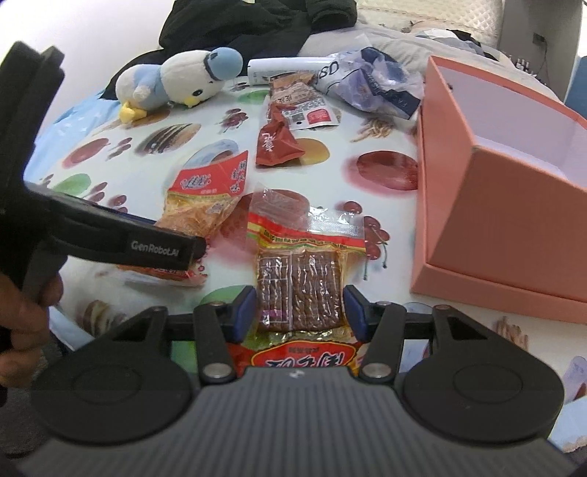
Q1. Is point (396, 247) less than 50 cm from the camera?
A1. Yes

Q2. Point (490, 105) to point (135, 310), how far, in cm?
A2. 52.5

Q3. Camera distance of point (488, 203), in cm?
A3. 11.6

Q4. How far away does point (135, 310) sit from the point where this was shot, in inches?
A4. 6.9

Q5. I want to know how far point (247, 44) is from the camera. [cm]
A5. 54.9

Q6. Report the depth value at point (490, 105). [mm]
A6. 320

